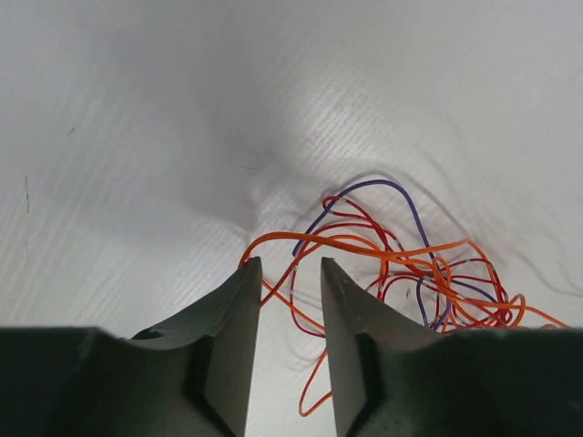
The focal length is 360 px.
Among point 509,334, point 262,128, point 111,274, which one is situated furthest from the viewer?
point 111,274

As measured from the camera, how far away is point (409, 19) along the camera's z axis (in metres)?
0.123

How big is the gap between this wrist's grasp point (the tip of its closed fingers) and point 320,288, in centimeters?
4.1

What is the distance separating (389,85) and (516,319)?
0.543 ft

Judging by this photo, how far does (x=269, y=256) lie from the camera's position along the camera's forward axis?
0.169 m

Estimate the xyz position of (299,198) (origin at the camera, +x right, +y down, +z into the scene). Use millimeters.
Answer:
(2, -11, 155)

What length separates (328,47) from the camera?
0.124m

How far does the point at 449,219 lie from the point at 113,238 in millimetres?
154

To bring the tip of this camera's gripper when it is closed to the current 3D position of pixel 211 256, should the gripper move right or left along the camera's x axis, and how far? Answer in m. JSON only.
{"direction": "left", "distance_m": 0.036}

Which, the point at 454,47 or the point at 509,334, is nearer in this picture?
the point at 509,334

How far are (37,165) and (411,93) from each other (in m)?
0.144

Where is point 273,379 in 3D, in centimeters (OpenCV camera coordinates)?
(-1.2, 9.6, 22.1)

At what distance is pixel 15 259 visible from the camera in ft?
0.503

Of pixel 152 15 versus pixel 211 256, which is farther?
pixel 211 256

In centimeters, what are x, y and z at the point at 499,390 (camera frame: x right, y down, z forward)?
(1.9, 1.5, 3.2)

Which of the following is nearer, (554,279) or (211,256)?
(211,256)

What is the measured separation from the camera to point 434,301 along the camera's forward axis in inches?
7.86

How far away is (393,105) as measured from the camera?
0.138 m

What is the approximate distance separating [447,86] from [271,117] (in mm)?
69

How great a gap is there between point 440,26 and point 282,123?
2.57 inches

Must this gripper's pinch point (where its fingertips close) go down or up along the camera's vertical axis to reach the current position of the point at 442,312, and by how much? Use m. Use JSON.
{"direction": "down", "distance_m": 0.034}

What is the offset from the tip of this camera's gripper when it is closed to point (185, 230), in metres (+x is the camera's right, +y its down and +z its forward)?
(-0.046, -0.014, 0.007)

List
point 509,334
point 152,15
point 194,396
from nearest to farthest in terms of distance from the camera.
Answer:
point 509,334, point 194,396, point 152,15

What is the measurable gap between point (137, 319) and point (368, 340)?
5.74 inches

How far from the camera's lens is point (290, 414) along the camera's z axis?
24.5 cm

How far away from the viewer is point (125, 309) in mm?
175

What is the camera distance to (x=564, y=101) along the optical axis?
0.481ft
